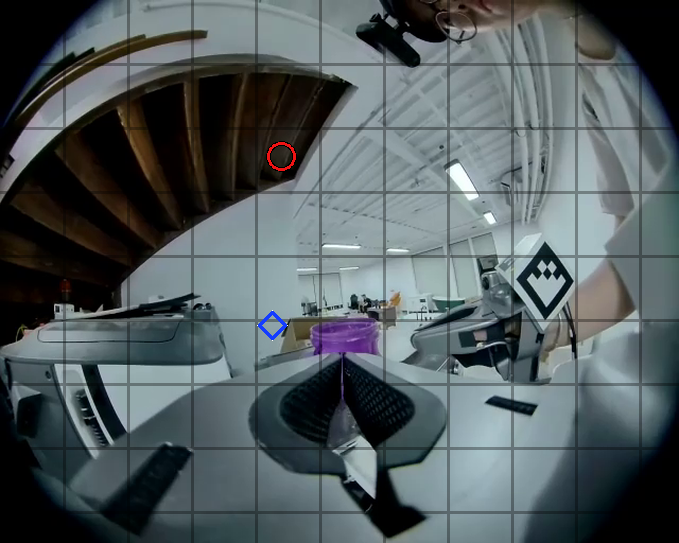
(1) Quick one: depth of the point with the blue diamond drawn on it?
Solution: The estimated depth of the point with the blue diamond drawn on it from the camera is 154 centimetres.
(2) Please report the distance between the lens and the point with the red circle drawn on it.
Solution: The camera is separated from the point with the red circle drawn on it by 129 centimetres.
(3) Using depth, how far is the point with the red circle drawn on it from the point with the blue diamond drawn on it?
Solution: Measured in 3D, the distance from the point with the red circle drawn on it to the point with the blue diamond drawn on it is 169 centimetres.
